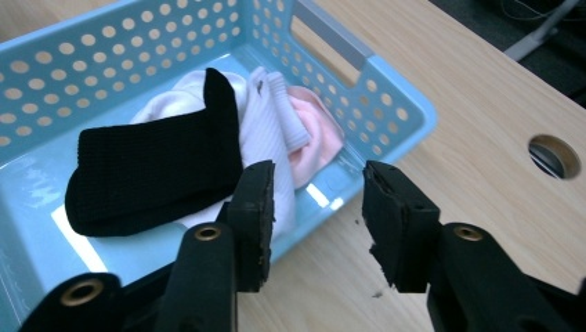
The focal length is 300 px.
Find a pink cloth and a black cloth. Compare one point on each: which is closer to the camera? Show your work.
Pink cloth: at (314, 155), depth ≈ 23.7 cm
Black cloth: at (159, 168), depth ≈ 21.2 cm
Comparison: 21.2 < 23.7
Closer: black cloth
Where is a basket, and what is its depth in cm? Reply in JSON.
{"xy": [86, 68], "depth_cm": 22.4}
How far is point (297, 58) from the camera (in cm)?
26.3
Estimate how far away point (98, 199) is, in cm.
20.5
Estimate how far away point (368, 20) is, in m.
0.353
